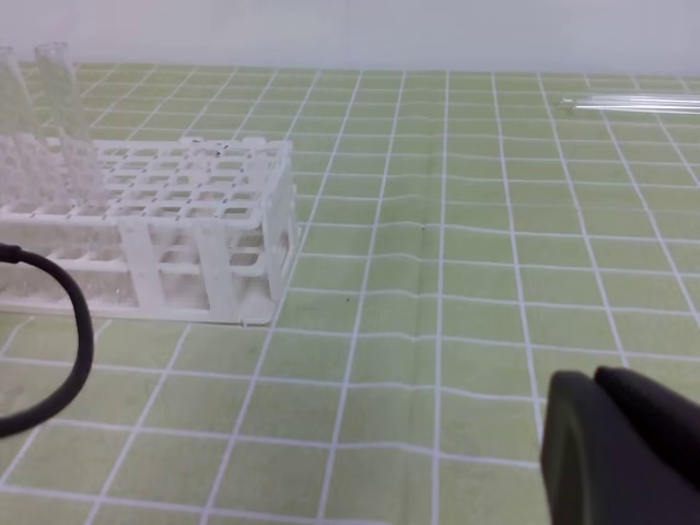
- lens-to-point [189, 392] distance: 0.323 metres
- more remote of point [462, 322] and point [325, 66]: point [325, 66]
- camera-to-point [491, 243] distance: 0.429 metres
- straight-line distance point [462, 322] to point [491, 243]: 0.087 metres
